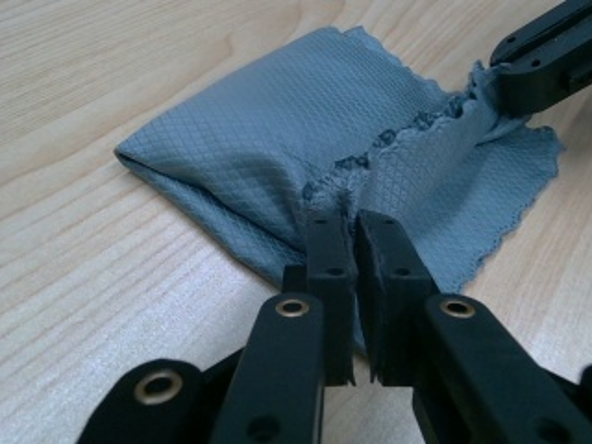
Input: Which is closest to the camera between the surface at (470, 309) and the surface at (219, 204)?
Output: the surface at (470, 309)
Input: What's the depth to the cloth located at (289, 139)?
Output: 5.2 inches
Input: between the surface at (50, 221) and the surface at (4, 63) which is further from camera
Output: the surface at (4, 63)
